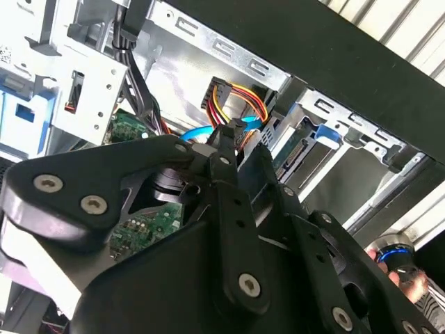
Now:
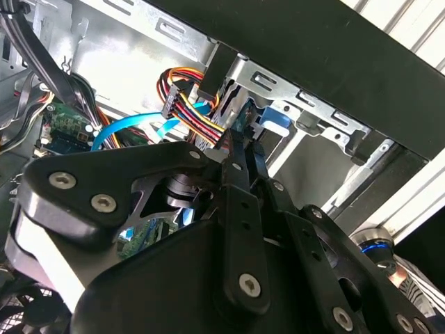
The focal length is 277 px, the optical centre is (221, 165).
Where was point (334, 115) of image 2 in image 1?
[377, 132]
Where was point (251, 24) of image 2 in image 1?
[321, 65]
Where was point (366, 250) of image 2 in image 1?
[386, 255]
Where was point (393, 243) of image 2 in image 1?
[413, 248]
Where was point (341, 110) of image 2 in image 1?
[384, 129]
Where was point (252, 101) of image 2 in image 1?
[307, 119]
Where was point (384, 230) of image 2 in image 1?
[404, 236]
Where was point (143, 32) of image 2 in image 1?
[237, 68]
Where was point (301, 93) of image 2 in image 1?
[352, 115]
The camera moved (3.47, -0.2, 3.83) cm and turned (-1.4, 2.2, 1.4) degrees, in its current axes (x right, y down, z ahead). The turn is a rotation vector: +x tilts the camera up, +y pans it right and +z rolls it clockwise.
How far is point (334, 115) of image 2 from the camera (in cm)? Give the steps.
Same point in image 1: (377, 132)
Lens distortion: small
Corrected for the turn = (377, 132) rotated by (1.4, -2.2, -1.4) degrees = (363, 122)
Shift in x = 363 − 334 = 29 px
Pixels from centre = 363 − 221 = 142 px
Depth = (focal length × move right − pixels from centre × move ahead) ÷ shift = (277 × 3.47 − 142 × 3.83) ÷ 29 = (961.19 − 543.86) ÷ 29 = 417.33 ÷ 29 = 14.4 cm
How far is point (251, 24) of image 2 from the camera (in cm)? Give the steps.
Same point in image 1: (321, 65)
Lens distortion: small
Corrected for the turn = (321, 65) rotated by (1.4, -2.2, -1.4) degrees = (307, 56)
Shift in x = 307 − 251 = 56 px
Pixels from centre = 307 − 221 = 86 px
Depth = (focal length × move right − pixels from centre × move ahead) ÷ shift = (277 × 3.47 − 86 × 3.83) ÷ 56 = (961.19 − 329.38) ÷ 56 = 631.81 ÷ 56 = 11.3 cm
